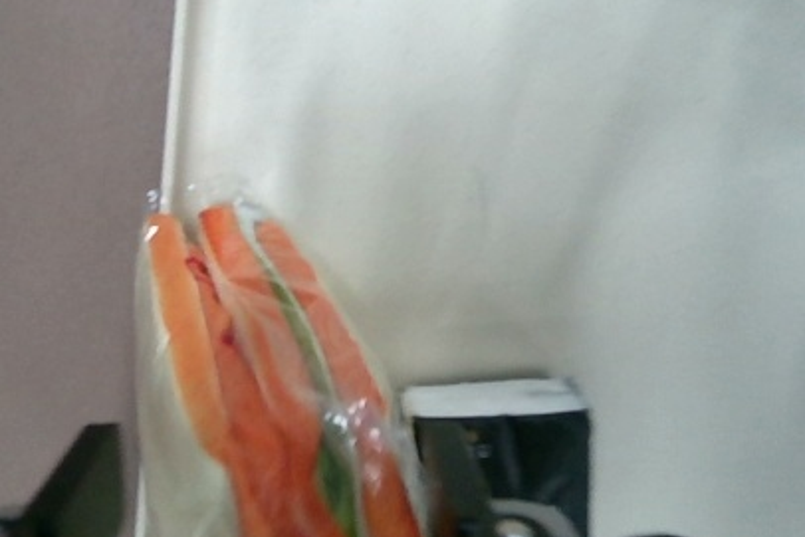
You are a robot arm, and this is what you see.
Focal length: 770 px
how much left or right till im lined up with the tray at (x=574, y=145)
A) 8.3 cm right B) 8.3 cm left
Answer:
A
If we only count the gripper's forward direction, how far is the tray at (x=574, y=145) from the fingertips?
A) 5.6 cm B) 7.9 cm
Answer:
B
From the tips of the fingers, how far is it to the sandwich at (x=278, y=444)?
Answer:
0.2 cm
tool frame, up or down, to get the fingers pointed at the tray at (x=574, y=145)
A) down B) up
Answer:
B
